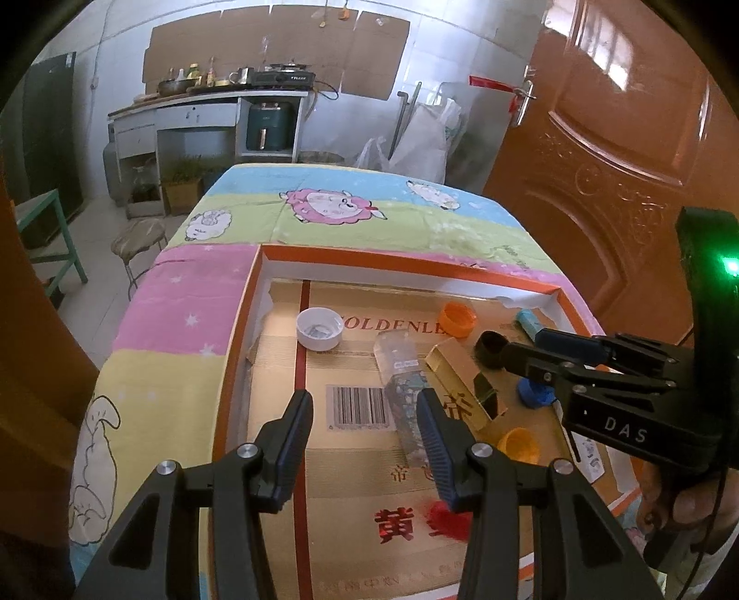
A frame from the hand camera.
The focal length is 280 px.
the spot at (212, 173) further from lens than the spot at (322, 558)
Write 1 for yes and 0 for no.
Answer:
1
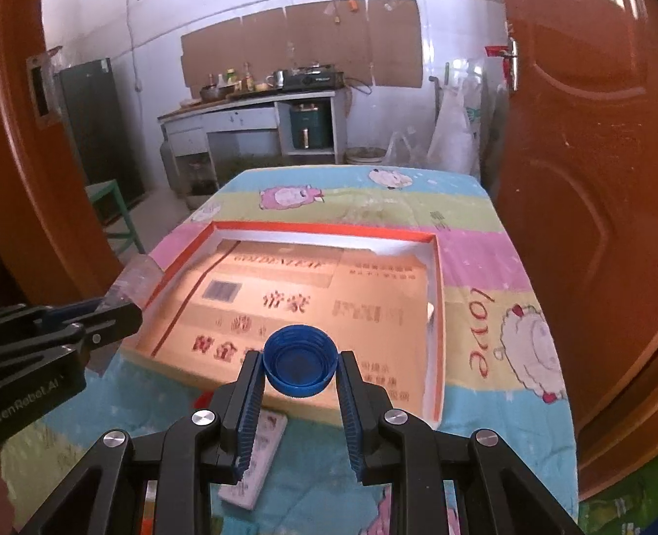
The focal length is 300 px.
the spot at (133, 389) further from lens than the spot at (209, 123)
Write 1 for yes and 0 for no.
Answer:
0
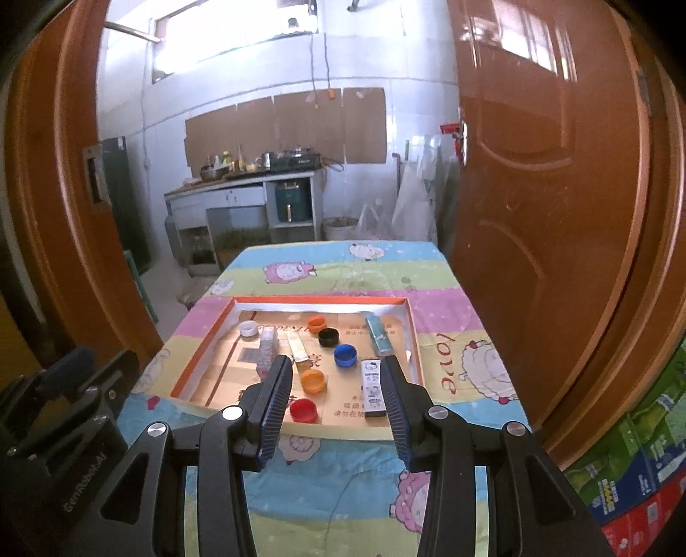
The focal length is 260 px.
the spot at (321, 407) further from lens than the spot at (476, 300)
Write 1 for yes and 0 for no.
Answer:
0
